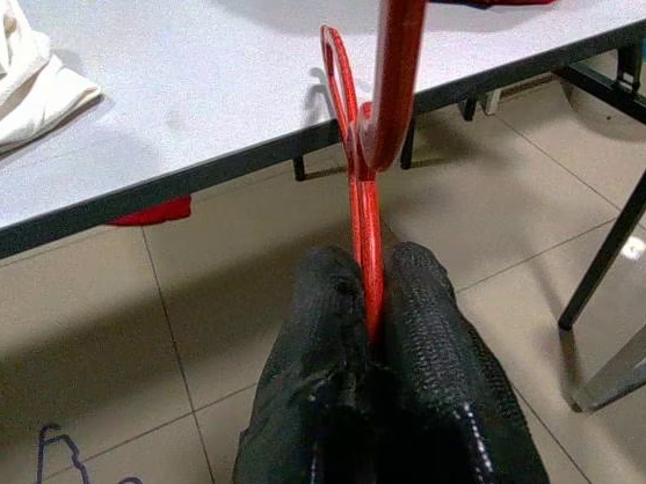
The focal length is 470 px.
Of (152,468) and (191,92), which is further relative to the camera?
(152,468)

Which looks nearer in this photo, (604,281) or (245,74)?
(245,74)

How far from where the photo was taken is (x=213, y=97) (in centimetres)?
25.3

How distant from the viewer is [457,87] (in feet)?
0.836

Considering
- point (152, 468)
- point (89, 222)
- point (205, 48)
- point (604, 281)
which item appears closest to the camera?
point (89, 222)

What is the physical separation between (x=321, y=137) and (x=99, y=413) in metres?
0.859

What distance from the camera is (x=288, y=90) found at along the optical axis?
0.829 feet

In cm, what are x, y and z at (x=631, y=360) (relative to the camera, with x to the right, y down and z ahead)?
(45.8, 17.7, 67.8)

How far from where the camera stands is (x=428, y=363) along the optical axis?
61mm

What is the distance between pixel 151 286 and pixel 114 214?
0.899 meters

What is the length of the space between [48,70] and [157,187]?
0.117 metres

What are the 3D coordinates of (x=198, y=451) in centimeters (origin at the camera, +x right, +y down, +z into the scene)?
(-21.7, 36.8, 83.5)

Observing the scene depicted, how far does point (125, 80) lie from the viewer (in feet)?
0.893

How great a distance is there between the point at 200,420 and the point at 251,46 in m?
0.750

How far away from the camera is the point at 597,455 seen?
0.796 metres

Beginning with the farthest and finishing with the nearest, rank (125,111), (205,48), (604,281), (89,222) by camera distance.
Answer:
(604,281)
(205,48)
(125,111)
(89,222)

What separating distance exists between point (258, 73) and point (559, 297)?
938mm

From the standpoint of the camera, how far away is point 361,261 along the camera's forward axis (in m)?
0.087

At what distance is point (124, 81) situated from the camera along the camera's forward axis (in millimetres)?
271

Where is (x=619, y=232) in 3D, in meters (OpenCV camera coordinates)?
(0.480, -0.016, 0.733)

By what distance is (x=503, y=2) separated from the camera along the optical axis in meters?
0.320

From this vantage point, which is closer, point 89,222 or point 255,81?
point 89,222

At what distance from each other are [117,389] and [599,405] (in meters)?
0.897
